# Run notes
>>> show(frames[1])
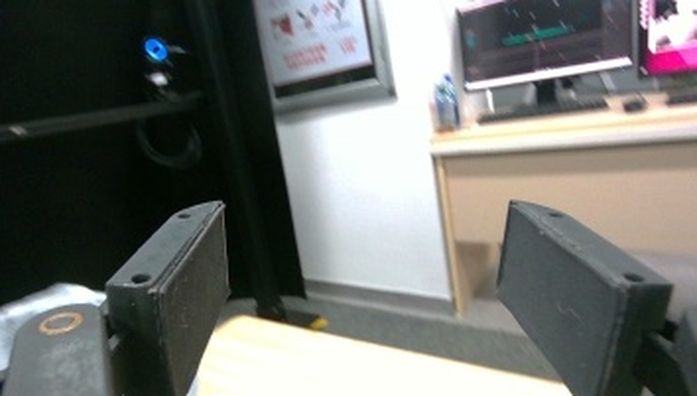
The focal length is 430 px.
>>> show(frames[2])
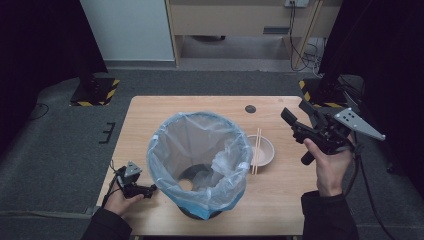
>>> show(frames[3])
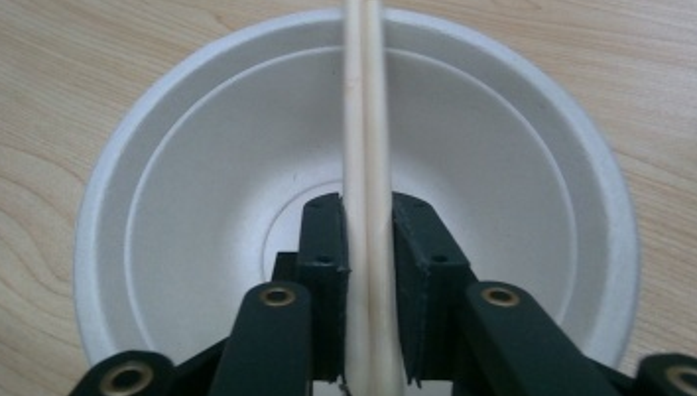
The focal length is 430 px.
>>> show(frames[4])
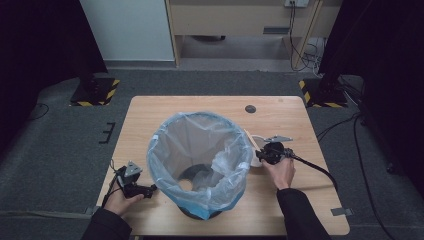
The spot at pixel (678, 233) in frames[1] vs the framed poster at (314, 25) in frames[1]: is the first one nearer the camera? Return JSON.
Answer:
{"estimate": true}
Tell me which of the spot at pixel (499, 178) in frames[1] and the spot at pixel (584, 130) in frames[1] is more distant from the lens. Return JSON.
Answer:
{"estimate": "spot at pixel (499, 178) in frames[1]"}
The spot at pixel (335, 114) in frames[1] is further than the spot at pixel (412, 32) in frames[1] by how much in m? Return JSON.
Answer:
{"estimate_m": 0.28}
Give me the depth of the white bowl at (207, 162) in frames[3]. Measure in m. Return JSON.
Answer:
{"estimate_m": 0.13}
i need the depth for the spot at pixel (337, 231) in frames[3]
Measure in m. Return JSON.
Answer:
{"estimate_m": 0.09}
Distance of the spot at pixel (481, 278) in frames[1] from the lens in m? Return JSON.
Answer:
{"estimate_m": 1.96}
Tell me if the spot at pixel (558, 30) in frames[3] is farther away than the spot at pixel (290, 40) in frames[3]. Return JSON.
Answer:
{"estimate": true}
